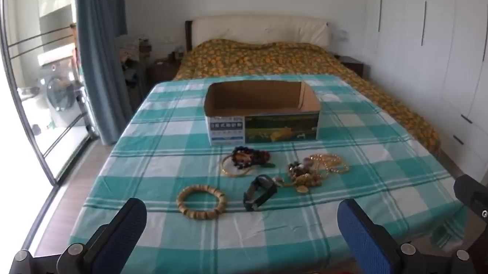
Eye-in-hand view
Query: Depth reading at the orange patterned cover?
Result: 2.237 m
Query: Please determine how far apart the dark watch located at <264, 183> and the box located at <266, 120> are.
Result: 0.175 m
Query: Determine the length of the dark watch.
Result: 0.069 m
